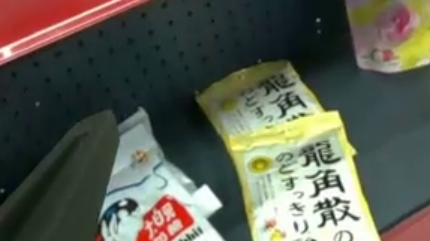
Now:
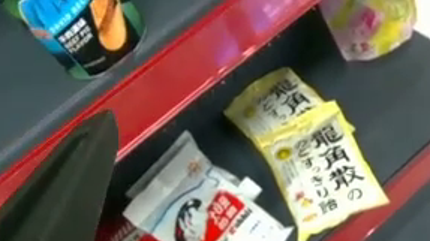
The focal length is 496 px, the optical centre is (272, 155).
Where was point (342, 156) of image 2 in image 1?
[335, 184]
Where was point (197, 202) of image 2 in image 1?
[132, 204]
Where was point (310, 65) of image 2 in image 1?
[316, 64]
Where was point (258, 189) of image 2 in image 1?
[217, 204]
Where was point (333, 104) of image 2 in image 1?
[335, 115]
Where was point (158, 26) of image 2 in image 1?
out of view
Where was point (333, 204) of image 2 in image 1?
out of view
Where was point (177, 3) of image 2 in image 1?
out of view
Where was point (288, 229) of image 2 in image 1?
out of view
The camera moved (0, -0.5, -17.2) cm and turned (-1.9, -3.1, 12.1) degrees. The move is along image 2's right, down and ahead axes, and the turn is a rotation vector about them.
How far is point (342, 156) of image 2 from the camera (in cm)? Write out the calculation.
In image 1: (335, 184)
Lens distortion: small
Without the rotation = (335, 184) rotated by (1.9, 3.1, -12.1) degrees = (365, 151)
Parallax in x = 365 - 342 = 23 px
Pixels from centre = 365 - 272 = 93 px
Depth = (focal length * move right - pixels from centre * move ahead) / parallax = (496 * 0 - 93 * (-17.2)) / 23 = (0 - (-1599.6)) / 23 = 1599.6 / 23 = 69.5 cm
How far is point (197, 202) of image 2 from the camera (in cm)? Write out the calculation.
In image 1: (132, 204)
Lens distortion: small
Without the rotation = (132, 204) rotated by (1.9, 3.1, -12.1) degrees = (172, 212)
Parallax in x = 172 - 197 = -25 px
Pixels from centre = 172 - 272 = -100 px
Depth = (focal length * move right - pixels from centre * move ahead) / parallax = (496 * 0 - (-100) * (-17.2)) / (-25) = (0 - 1720) / (-25) = -1720 / (-25) = 68.8 cm
